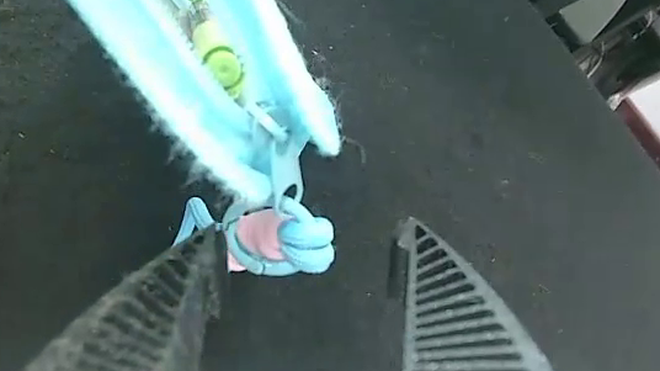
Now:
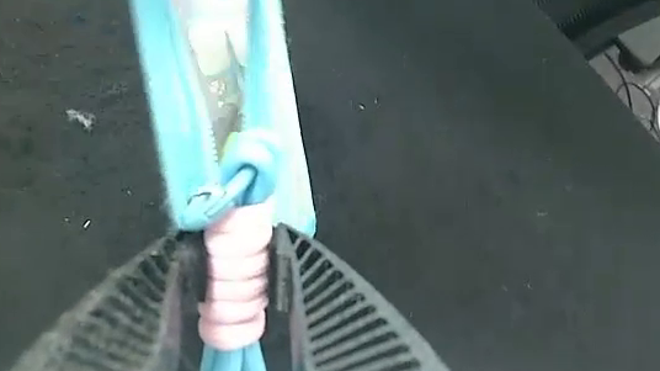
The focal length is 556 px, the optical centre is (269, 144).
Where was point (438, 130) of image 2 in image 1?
[399, 83]
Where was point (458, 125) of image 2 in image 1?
[420, 79]
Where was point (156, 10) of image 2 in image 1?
moved
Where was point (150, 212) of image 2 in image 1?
[52, 164]
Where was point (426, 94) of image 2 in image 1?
[386, 42]
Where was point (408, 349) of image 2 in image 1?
on the gripper
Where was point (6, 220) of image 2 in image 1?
out of view
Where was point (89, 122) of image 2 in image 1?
out of view
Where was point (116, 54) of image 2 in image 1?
out of view
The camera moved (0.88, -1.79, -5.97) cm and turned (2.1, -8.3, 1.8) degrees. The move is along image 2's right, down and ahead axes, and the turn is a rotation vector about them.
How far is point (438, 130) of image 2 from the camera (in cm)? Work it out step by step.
In image 1: (399, 83)
Lens distortion: small
With the camera's turn undone = (399, 83) rotated by (-2.1, 8.3, -1.8) degrees = (485, 96)
Disparity in x = 485 - 438 = 47 px
Pixels from centre = 485 - 269 = 216 px
Depth = (focal length * move right - pixels from centre * move ahead) / disparity = (556 * 0.88 - 216 * (-5.97)) / 47 = (489.28 - (-1289.52)) / 47 = 1778.8 / 47 = 37.8 cm
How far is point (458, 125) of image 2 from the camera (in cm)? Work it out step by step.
In image 1: (420, 79)
Lens distortion: small
With the camera's turn undone = (420, 79) rotated by (-2.1, 8.3, -1.8) degrees = (508, 91)
Disparity in x = 508 - 458 = 50 px
Pixels from centre = 508 - 269 = 239 px
Depth = (focal length * move right - pixels from centre * move ahead) / disparity = (556 * 0.88 - 239 * (-5.97)) / 50 = (489.28 - (-1426.83)) / 50 = 1916.11 / 50 = 38.3 cm
